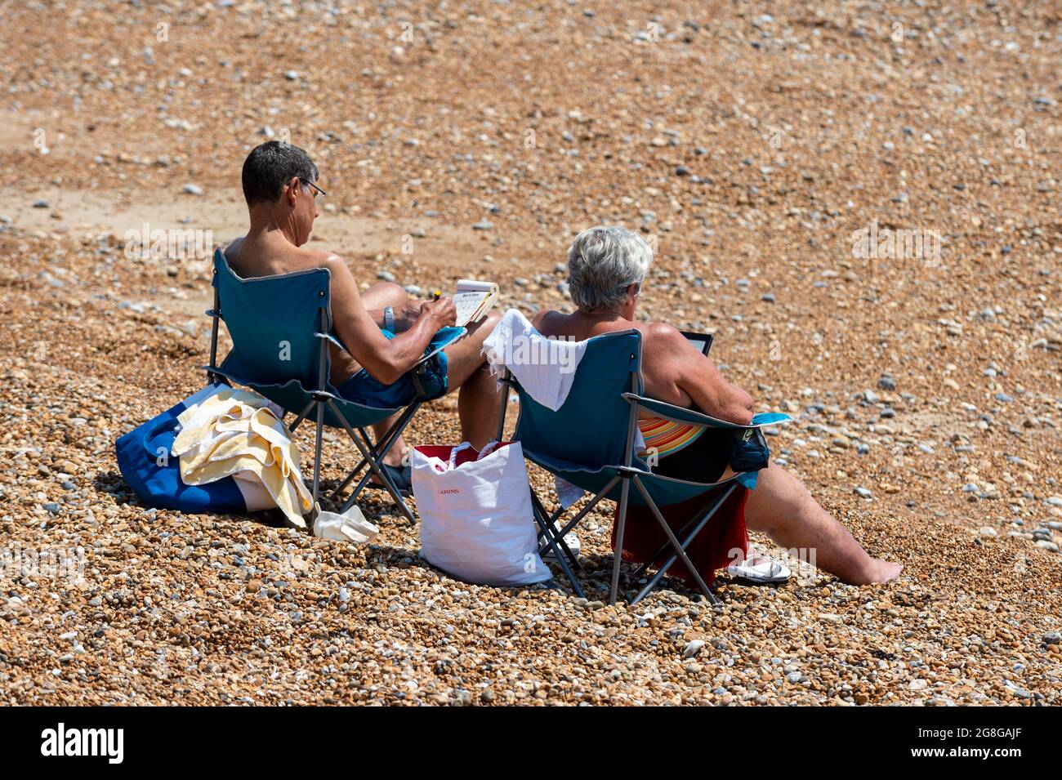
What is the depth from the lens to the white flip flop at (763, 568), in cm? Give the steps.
Edges: (732, 563), (789, 578)
True size across the view ≈ 22.6 cm
Size in the image = √((789 - 732)² + (578 - 563)²) = 59 px
Focal length ≈ 2480 px
Depth = focal length · true size / size in the image = 2480 · 22.6 / 59 = 950.0 cm
